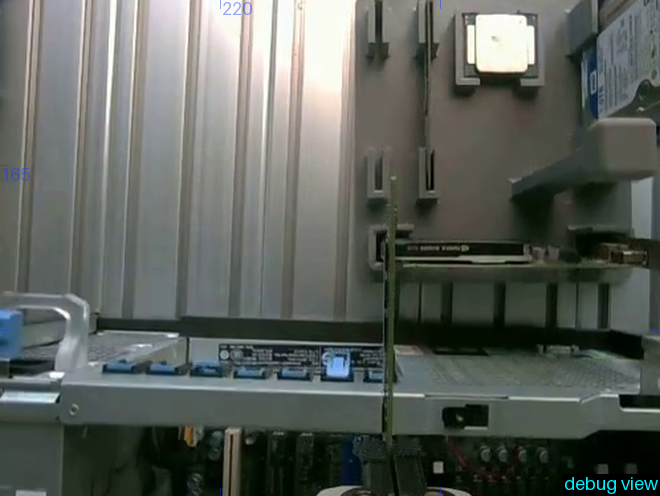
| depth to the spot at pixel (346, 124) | 396 mm |
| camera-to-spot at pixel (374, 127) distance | 388 mm |
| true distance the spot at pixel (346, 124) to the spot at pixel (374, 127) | 22 mm |
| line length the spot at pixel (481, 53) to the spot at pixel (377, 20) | 79 mm |
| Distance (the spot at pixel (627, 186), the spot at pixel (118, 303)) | 389 mm |
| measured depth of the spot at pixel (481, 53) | 373 mm |
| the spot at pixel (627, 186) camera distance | 377 mm |
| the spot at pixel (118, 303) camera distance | 394 mm |
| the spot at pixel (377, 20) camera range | 373 mm |
